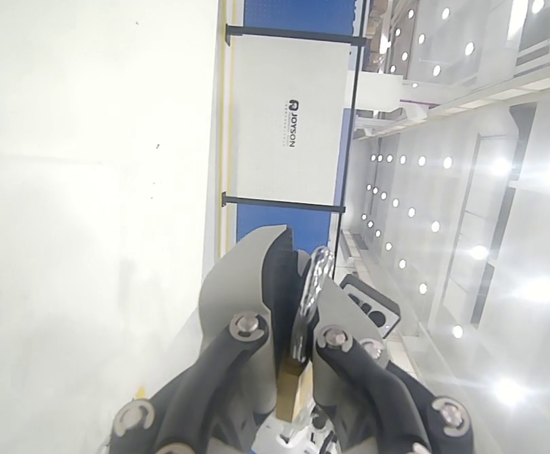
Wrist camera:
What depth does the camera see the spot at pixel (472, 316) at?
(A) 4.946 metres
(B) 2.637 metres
(A)
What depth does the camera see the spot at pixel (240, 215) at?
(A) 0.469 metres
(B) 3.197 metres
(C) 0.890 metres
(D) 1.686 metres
(B)
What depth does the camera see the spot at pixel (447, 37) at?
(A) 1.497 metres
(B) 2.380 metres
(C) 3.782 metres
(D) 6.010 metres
(D)
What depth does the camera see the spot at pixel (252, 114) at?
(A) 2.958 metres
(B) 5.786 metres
(A)
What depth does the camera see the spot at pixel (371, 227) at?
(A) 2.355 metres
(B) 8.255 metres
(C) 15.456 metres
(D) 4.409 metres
(B)
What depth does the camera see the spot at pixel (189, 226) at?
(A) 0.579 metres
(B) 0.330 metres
(A)
